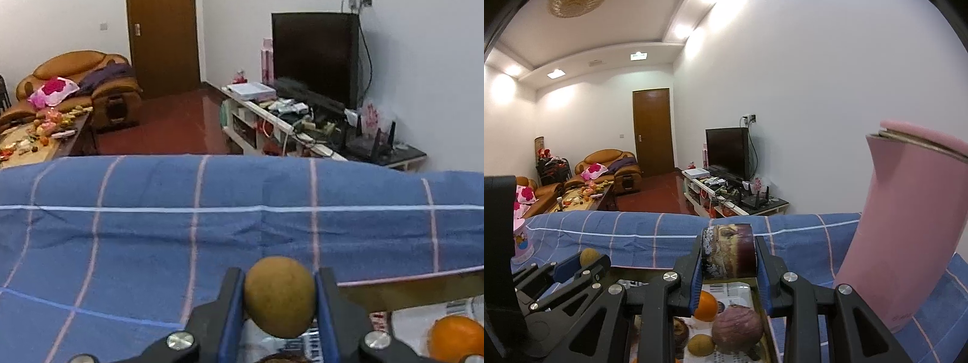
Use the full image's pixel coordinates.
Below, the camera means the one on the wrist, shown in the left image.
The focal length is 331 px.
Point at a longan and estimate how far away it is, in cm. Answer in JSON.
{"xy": [279, 295], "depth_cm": 10.2}
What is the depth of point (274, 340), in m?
0.185
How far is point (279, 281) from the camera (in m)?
0.104
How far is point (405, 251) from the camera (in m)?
0.225
